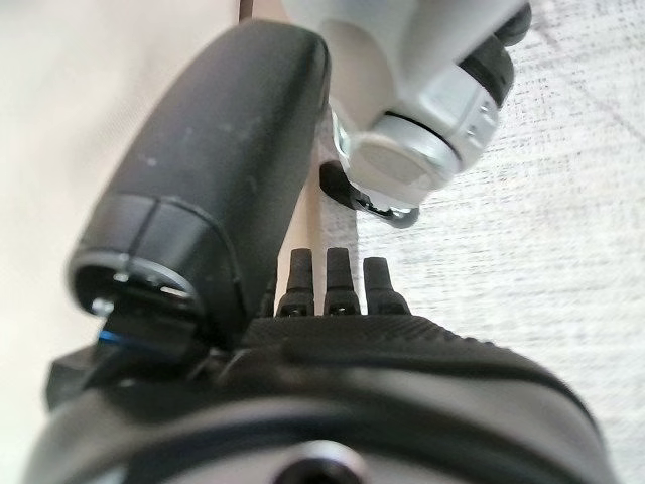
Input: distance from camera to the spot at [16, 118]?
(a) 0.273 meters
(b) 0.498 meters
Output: a
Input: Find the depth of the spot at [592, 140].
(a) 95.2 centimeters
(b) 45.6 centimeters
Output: b
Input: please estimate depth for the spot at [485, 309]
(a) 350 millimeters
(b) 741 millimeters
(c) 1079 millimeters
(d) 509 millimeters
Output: d
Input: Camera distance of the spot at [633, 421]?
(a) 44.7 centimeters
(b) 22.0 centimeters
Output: a
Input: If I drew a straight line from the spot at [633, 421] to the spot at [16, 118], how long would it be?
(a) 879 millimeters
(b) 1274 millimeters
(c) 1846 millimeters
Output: a
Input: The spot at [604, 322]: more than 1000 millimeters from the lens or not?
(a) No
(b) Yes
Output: a
